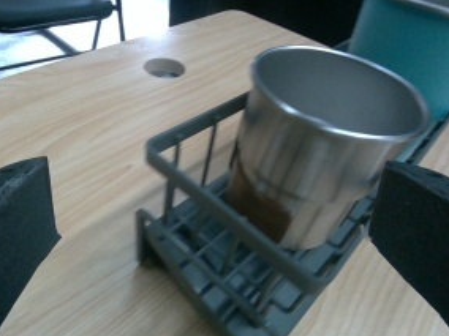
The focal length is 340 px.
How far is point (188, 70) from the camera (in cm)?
41.2
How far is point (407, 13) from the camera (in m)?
0.17
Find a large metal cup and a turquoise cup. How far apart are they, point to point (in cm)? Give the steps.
Large metal cup: pixel (351, 119), depth ~ 18.5 cm
Turquoise cup: pixel (435, 30), depth ~ 16.2 cm
Offset in the image plane ~ 4.9 cm
Depth offset = 18.5 - 16.2 = 2.3 cm
Straight-line distance = sqrt(offset in the image plane**2 + depth offset**2) = sqrt(4.9**2 + 2.3**2) = 5.4 cm
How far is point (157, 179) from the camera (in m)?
0.28
